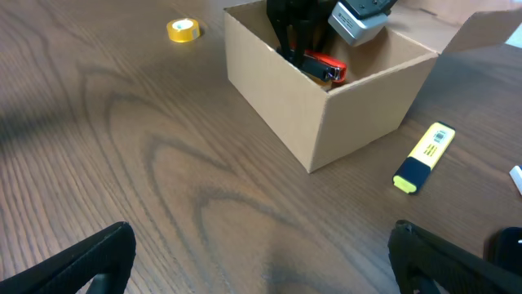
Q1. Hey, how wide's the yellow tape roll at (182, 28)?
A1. The estimated width of the yellow tape roll at (182, 28) is 5.3cm.

